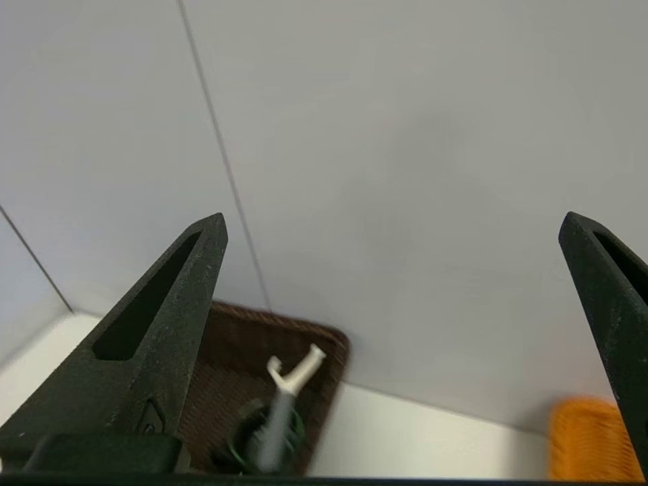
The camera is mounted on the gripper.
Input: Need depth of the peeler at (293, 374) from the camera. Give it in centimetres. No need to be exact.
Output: 49 centimetres.
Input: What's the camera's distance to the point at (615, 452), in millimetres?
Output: 404 millimetres.
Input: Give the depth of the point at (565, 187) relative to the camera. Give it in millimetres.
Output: 296 millimetres.
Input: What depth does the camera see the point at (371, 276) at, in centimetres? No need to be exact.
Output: 43 centimetres.
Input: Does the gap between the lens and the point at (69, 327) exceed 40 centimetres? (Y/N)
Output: Y.
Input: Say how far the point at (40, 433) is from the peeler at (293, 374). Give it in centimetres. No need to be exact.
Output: 44 centimetres.
